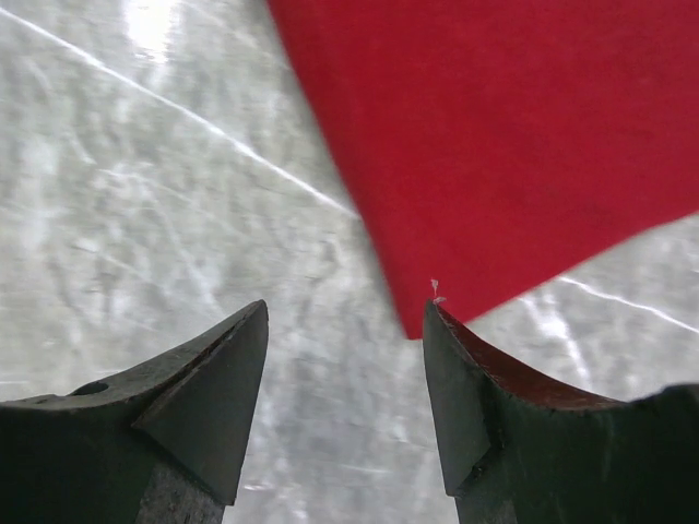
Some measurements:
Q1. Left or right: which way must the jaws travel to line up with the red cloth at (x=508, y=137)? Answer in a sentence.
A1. Relative to my fingers, the red cloth is on my right.

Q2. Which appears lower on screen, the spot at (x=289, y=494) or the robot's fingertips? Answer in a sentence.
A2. In the camera image, the spot at (x=289, y=494) appears lower than the robot's fingertips.

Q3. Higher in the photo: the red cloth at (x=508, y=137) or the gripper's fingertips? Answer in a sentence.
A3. The red cloth at (x=508, y=137) is higher in the photo.

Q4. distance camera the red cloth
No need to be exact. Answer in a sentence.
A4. From the viewpoint of this photo, the red cloth is 19 cm away.

